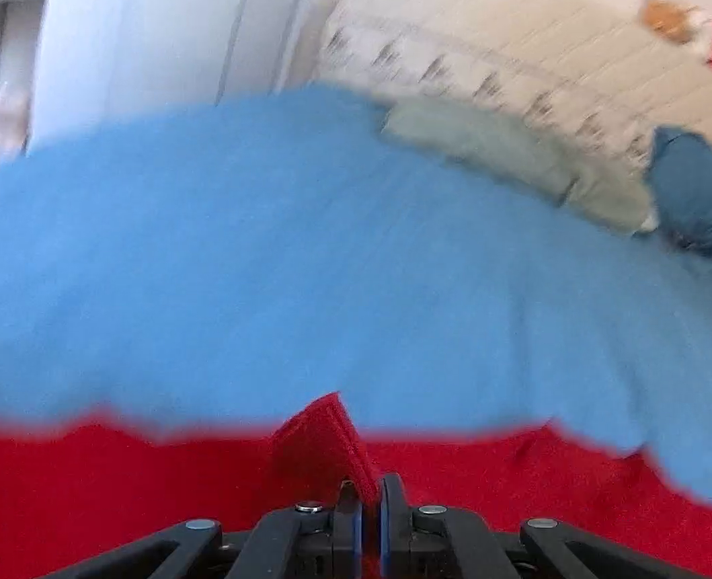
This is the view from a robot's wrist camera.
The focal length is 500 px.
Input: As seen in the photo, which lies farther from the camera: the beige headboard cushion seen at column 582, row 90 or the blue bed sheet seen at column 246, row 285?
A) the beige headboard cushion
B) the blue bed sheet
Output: A)
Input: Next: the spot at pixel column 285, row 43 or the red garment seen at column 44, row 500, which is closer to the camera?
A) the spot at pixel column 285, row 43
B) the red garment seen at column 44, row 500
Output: B)
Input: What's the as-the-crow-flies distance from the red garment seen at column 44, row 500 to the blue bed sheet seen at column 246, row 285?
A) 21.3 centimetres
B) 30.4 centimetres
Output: A)
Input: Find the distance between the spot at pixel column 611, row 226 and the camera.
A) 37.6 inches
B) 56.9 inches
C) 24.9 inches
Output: A)
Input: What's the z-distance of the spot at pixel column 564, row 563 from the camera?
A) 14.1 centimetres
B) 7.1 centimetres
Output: B)
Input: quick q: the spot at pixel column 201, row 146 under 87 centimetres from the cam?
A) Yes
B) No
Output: A)
